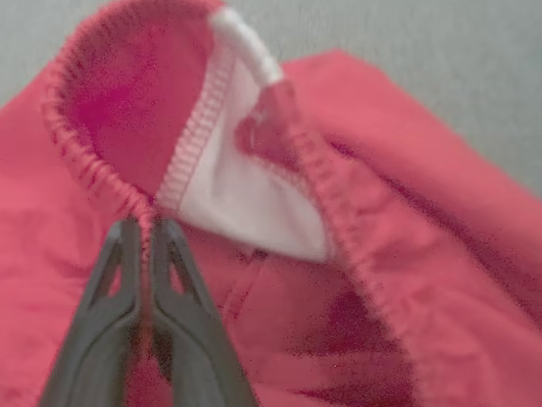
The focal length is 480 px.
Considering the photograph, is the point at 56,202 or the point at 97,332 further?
the point at 56,202

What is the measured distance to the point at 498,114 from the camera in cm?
20.2

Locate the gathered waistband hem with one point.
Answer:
[143,222]

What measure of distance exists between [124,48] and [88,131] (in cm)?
2.3

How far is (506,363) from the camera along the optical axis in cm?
11.5

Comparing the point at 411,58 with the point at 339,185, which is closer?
the point at 339,185

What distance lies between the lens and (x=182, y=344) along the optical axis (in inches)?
2.91

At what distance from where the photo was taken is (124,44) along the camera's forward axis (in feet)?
0.374

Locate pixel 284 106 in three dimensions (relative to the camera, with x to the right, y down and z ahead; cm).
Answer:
(0.3, -2.2, 11.3)

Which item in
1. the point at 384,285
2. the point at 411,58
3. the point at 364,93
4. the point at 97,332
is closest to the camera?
the point at 97,332

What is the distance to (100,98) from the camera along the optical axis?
118 millimetres

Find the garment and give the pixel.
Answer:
(447,330)

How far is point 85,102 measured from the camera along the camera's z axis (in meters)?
0.116

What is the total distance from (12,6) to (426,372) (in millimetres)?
251

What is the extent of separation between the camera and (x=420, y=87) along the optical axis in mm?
207

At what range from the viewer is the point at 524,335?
11.7 centimetres

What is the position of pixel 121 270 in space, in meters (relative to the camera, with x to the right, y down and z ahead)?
(-0.027, 0.012, 0.085)

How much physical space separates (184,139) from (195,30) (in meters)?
0.027

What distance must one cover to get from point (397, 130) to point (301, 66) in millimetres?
33
